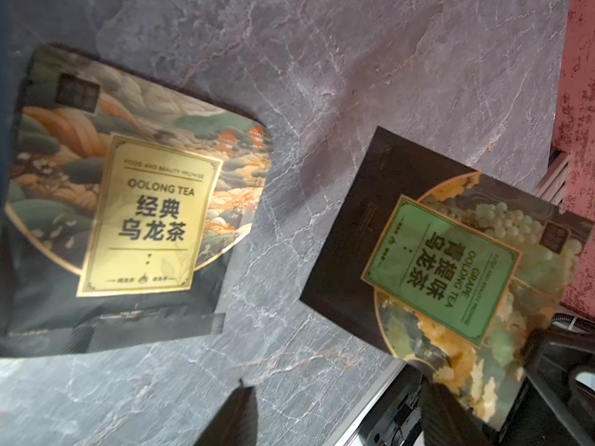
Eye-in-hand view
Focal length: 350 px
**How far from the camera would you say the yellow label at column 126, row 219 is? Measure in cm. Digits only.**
12.5

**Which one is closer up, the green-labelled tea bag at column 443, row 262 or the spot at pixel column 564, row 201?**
green-labelled tea bag at column 443, row 262

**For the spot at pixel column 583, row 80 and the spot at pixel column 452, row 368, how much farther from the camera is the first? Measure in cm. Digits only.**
23.9

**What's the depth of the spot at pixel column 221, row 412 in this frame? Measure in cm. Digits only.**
8.7

